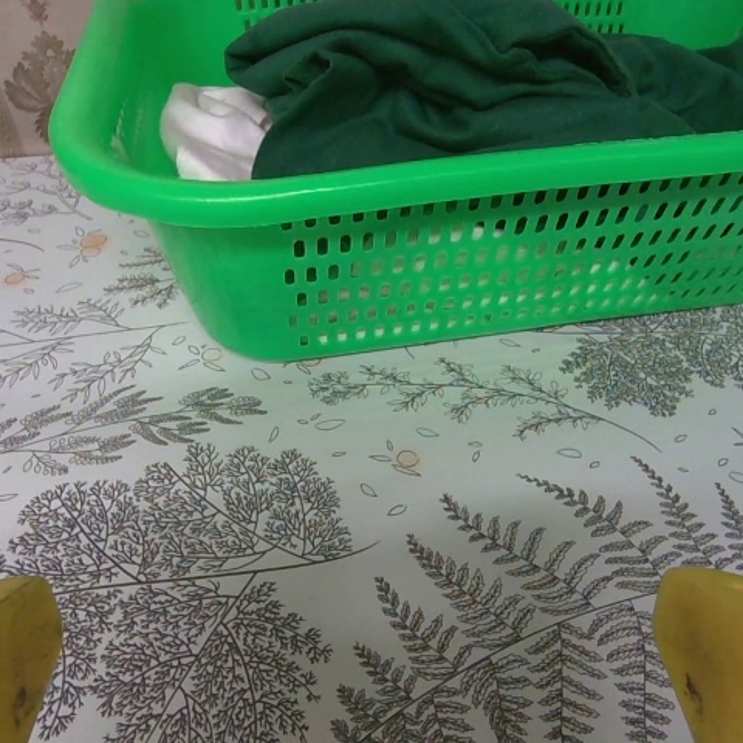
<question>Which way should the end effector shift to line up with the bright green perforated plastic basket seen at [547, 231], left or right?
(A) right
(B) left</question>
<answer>(A) right</answer>
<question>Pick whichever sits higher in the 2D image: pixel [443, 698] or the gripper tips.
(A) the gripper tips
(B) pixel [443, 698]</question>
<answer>(A) the gripper tips</answer>
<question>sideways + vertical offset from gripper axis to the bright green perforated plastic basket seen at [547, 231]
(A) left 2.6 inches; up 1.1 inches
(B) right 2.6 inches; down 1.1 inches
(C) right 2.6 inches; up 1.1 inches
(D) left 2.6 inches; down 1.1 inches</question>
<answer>(C) right 2.6 inches; up 1.1 inches</answer>
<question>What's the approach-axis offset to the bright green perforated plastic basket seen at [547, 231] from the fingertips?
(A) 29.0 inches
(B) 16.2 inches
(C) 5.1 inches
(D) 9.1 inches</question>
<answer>(C) 5.1 inches</answer>
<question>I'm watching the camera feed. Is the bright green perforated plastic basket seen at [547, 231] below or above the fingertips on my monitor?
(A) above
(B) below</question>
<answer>(A) above</answer>
